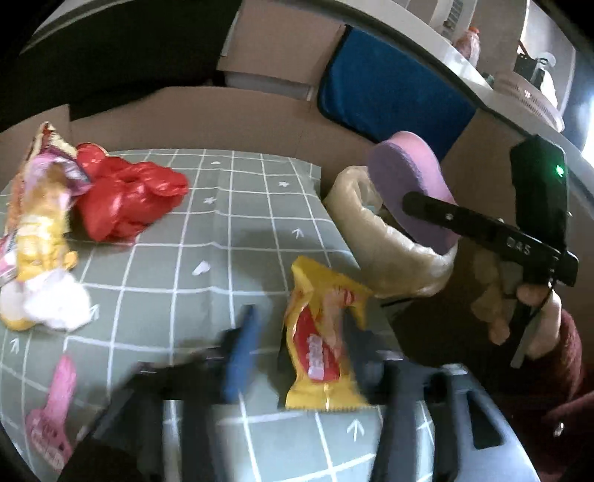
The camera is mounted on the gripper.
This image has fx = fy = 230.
Q1. For the log: distance between the grid tablecloth located at (x=208, y=230) and the cardboard wall located at (x=238, y=119)? I need it in cm. A rough figure will do.
A1. ~21 centimeters.

Q2. What's the camera depth reading for the blue cloth located at (x=390, y=89)? I need it in cm. A rough figure will do.
A2. ~31 centimeters.

Q3. What's the depth to the red plastic bag located at (x=126, y=197)? I need it in cm. A rough figure will do.
A3. ~14 centimeters.

Q4. Please tell me whether the sponge located at (x=412, y=185) or the grid tablecloth located at (x=208, y=230) is farther from the camera.
A4. The grid tablecloth.

Q5. Which of the spot at pixel (x=245, y=188) or the spot at pixel (x=302, y=242) is the shorter distance from the camera?
A5. The spot at pixel (x=302, y=242).

Q6. Which one is more distant from the lens: the cardboard wall located at (x=238, y=119) or the spot at pixel (x=292, y=244)?
A6. The cardboard wall located at (x=238, y=119).

Q7. What's the depth of the spot at pixel (x=118, y=279) in this frame? I need it in cm. A rough figure will do.
A7. ~14 centimeters.

